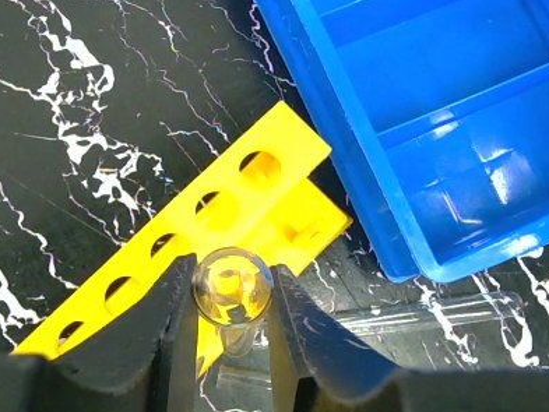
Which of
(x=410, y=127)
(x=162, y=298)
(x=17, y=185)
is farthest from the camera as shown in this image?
(x=17, y=185)

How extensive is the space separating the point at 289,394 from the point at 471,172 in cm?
33.1

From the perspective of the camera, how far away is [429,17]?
403 millimetres

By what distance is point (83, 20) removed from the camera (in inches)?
15.33

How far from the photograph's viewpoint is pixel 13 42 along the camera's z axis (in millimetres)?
382

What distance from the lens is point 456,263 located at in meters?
0.29

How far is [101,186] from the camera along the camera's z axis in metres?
0.37

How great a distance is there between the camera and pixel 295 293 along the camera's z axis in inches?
4.59

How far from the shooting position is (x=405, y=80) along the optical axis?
1.289 feet

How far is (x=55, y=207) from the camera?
0.36 metres

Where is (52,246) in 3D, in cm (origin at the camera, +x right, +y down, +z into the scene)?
(-14.9, 2.7, 35.8)

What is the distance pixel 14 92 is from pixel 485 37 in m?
0.34

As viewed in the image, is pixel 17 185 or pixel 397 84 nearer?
pixel 17 185

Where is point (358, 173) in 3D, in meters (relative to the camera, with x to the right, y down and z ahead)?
(0.053, -0.021, 0.352)

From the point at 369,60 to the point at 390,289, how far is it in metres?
0.16

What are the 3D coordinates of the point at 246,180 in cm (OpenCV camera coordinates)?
(-1.5, -1.3, 28.5)

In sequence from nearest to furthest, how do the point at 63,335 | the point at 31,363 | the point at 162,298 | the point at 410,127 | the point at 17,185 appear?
the point at 31,363, the point at 162,298, the point at 63,335, the point at 410,127, the point at 17,185

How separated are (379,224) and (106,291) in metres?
0.17

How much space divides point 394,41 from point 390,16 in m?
0.02

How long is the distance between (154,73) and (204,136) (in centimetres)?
6.0

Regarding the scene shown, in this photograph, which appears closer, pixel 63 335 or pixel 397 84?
pixel 63 335

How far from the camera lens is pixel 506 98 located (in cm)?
39.1

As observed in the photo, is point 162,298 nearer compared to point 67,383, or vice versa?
point 67,383
